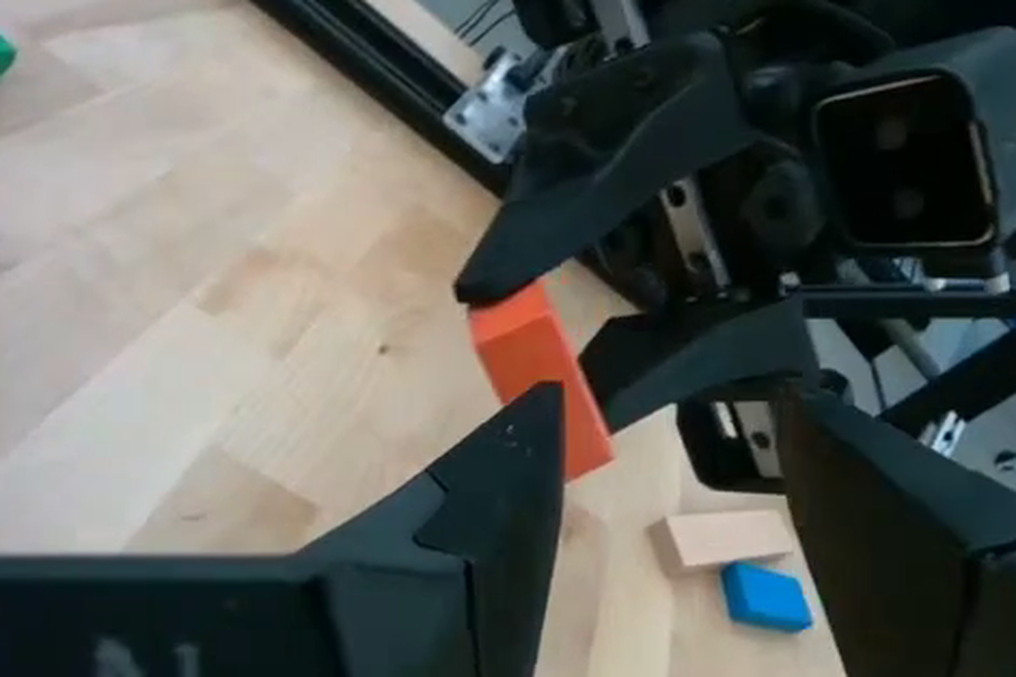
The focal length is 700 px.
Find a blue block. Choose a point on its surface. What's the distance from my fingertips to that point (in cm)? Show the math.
Where the fingertips would meet: at (666, 423), depth ≈ 11.0 cm
Blue block: at (764, 598), depth ≈ 40.5 cm
Ahead = object depth − fingertip depth = 40.5 − 11.0 = 29.5 cm
Right of the fingertips ≈ 8.5 cm
Down from the fingertips ≈ 15.4 cm
Straight-line distance = √(ahead² + right² + down²) = √(29.5² + 8.5² + 15.4²) = 34.3 cm
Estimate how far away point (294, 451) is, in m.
0.28
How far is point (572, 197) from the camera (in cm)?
14.7
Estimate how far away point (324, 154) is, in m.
0.41
